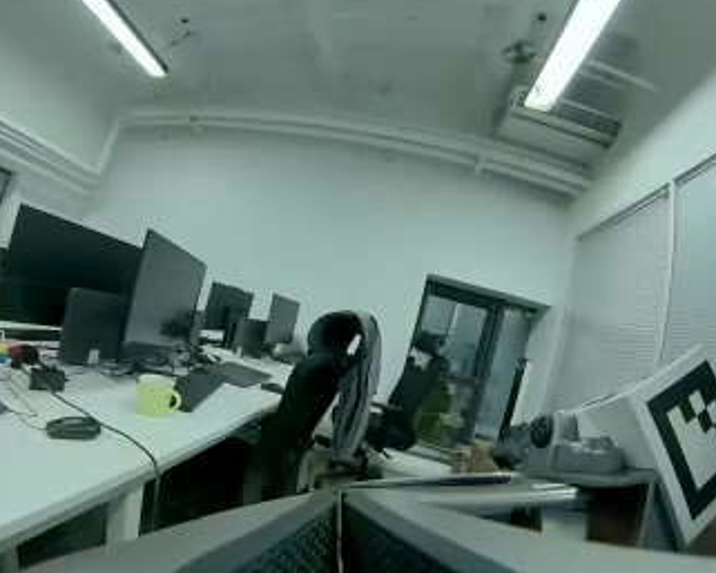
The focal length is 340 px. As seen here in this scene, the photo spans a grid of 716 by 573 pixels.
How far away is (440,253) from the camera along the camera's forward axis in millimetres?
2963

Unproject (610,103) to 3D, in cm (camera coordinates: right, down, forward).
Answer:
(189.2, -143.1, 213.2)

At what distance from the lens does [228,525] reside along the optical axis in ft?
0.240

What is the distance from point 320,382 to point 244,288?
223.9 cm

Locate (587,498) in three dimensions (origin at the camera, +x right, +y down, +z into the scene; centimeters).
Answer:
(9.7, 8.3, 10.8)

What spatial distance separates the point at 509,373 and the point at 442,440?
3.001ft

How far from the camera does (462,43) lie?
2.361m

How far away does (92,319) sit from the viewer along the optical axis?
35.78 inches

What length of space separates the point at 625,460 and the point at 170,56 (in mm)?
4066

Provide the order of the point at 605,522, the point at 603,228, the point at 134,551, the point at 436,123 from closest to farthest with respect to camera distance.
the point at 134,551, the point at 605,522, the point at 603,228, the point at 436,123

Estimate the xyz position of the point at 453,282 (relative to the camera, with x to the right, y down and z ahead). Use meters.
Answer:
(0.847, -0.049, 2.951)

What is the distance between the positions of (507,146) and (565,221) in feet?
2.942

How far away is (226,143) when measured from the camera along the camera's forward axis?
3253mm

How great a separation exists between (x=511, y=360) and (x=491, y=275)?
86.7 cm

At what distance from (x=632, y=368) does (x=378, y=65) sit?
2994 mm

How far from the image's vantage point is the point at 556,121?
7.761 ft

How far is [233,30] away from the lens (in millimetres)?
2511

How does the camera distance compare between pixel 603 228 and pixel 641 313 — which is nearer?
pixel 641 313

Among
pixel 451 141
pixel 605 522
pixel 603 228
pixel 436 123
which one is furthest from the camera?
pixel 436 123

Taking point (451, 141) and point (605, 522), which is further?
point (451, 141)

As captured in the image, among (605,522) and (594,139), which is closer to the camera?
(605,522)

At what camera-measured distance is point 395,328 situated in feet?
9.490

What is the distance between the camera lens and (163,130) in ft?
10.901
